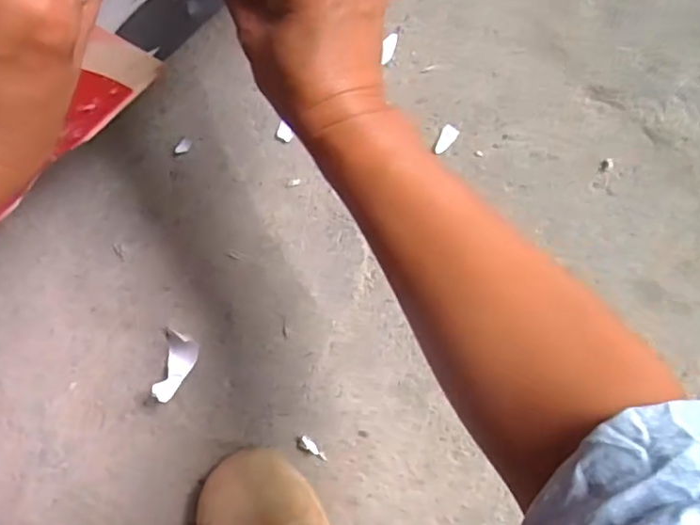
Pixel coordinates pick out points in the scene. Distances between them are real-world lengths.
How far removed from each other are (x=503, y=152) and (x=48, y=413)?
1.404 ft

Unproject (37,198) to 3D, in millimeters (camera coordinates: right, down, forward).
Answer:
(-250, -51, 486)

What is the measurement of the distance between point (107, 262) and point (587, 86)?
392 mm

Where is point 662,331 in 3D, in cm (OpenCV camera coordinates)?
(22.6, 5.0, 42.2)

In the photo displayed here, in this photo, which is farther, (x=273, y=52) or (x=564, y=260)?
(x=564, y=260)

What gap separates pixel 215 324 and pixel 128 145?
0.521 ft

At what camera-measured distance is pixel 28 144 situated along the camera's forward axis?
0.229m

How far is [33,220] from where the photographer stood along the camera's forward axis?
1.606 ft

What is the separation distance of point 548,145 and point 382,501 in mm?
306

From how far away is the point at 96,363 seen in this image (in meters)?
0.503

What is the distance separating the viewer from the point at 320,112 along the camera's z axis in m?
0.300

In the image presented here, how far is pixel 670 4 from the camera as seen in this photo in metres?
0.401

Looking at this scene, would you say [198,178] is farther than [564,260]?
Yes

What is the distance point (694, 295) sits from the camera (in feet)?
1.362

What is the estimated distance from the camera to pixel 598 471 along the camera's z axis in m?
0.193

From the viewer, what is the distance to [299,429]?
1.582ft

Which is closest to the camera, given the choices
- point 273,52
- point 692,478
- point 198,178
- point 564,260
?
point 692,478

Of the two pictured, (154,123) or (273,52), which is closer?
(273,52)

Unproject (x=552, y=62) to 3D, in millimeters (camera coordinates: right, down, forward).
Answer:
(144, -142, 418)

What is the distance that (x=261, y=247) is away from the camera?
0.471 metres

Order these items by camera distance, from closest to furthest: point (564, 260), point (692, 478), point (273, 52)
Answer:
point (692, 478) < point (273, 52) < point (564, 260)

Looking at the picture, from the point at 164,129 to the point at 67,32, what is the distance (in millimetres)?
268

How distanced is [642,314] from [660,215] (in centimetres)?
7.2
